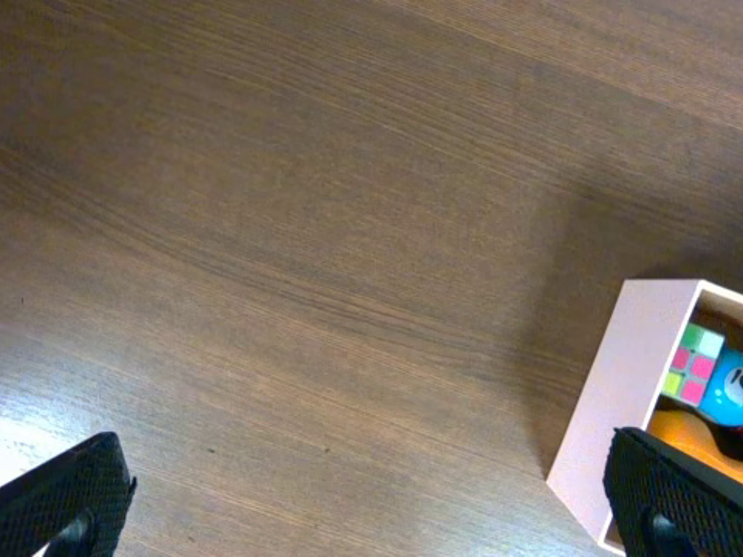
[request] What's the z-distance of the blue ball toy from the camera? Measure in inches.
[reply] 14.5
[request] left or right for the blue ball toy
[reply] right
